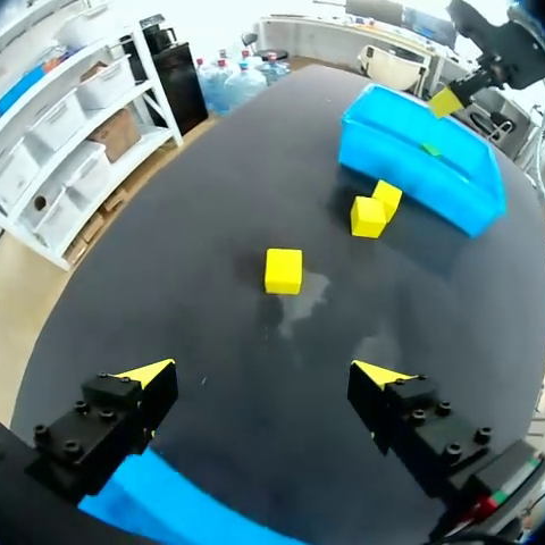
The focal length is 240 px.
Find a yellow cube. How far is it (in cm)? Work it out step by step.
Position in the image: (282, 278)
Endpoints: (266, 270), (301, 272)
Size in the image = √((301 − 266)² + (272 − 270)²) = 35 px
Actual size ≈ 3.0 cm
Distance from the camera = focal length × actual size ÷ size in the image = 240 × 3.0 ÷ 35 = 20.6 cm
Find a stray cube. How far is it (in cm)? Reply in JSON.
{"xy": [385, 193], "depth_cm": 22.2}
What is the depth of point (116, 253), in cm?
25.6
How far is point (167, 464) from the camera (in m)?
0.161
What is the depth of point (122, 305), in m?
0.229
